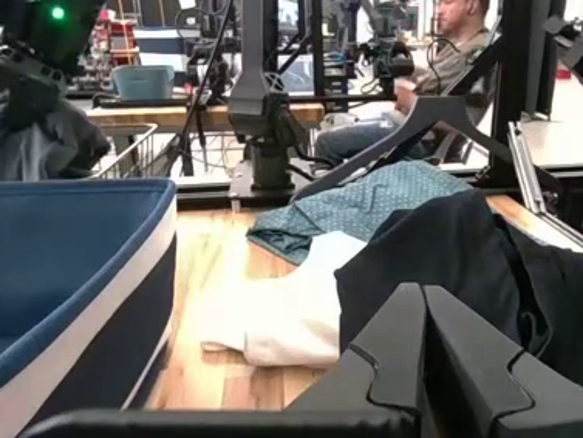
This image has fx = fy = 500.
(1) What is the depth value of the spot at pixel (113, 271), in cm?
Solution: Roughly 30.4 cm.
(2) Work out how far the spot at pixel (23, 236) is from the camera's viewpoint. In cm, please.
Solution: Roughly 49.6 cm.
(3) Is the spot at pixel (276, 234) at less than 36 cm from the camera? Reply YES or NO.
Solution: NO.
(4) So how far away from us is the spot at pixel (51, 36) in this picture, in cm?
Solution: Roughly 53.3 cm.
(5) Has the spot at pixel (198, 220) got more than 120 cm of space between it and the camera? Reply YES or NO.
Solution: NO.
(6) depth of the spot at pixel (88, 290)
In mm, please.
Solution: Roughly 279 mm.
